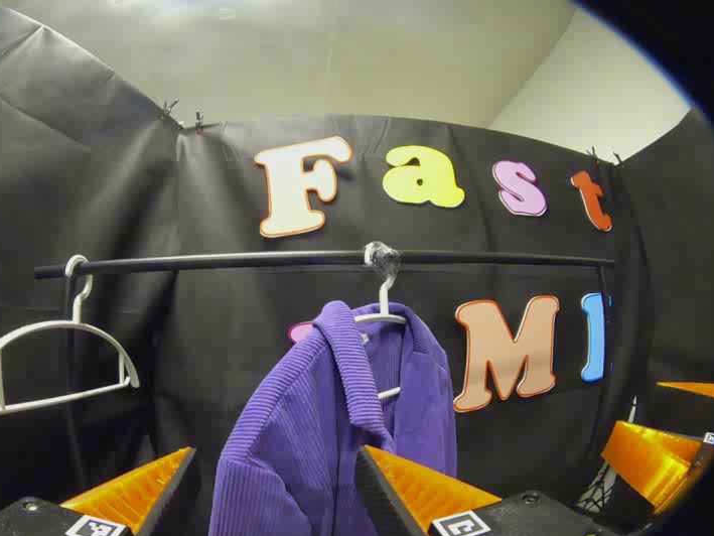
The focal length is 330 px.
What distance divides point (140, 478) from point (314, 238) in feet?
2.34

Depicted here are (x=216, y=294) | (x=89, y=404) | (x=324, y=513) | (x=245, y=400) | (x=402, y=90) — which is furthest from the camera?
(x=402, y=90)

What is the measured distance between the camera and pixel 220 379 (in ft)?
2.05

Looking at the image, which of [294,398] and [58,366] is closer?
[294,398]

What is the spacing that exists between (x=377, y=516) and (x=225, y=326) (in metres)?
0.66

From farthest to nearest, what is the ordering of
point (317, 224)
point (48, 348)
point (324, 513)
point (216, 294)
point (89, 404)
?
point (317, 224) → point (216, 294) → point (89, 404) → point (48, 348) → point (324, 513)

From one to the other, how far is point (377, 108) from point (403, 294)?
1861 millimetres

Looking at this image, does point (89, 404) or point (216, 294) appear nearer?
point (89, 404)

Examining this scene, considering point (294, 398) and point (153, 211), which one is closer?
point (294, 398)

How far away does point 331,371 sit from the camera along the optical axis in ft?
0.76

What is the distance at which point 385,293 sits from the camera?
0.36 m

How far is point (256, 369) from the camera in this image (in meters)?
0.66

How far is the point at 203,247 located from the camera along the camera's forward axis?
2.410 ft

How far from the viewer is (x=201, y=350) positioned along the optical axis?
2.093 feet

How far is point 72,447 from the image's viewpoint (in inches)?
7.51

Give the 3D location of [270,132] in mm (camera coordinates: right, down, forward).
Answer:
(-240, -488, 902)

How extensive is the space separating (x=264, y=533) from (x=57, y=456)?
17.20 inches

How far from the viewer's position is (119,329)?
0.48m

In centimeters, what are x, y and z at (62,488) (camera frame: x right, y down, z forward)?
(-45.1, 40.5, 22.7)

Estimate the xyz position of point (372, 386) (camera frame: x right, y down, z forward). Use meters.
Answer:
(0.014, 0.093, 0.213)

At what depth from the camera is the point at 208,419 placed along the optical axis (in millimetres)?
582

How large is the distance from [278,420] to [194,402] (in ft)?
1.82

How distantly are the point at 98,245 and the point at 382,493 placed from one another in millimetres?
626
